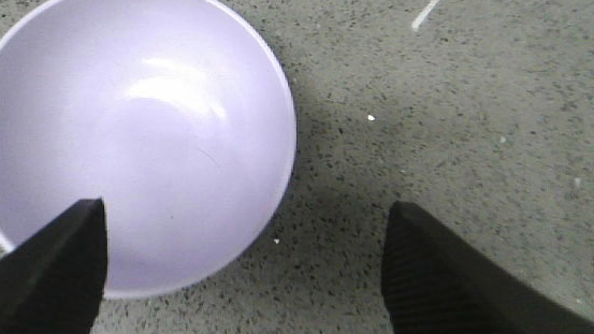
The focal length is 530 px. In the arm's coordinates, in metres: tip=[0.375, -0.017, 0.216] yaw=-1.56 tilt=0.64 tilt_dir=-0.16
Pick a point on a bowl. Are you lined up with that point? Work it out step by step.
Bowl: pixel (132, 93)
Spot straight below the gripper: (213, 242)
Offset right in the picture: about -0.040 m
Offset up in the picture: about 0.072 m
Picture right, in the arm's axes = (cos(yaw), sin(yaw)) = (cos(-1.56), sin(-1.56)) = (0.011, -1.000)
Picture up, in the arm's axes = (-sin(yaw), cos(yaw)) = (1.000, 0.011)
Move = offset right * picture right + offset up * picture up = -0.040 * (0.011, -1.000) + 0.072 * (1.000, 0.011) = (0.072, 0.041) m
Target = tip + move = (0.375, -0.017) + (0.072, 0.041) = (0.447, 0.024) m
Distance to move = sqrt(0.072^2 + 0.041^2) = 0.083 m
Lined up (within 0.02 m)? 0.083 >= 0.02, so no
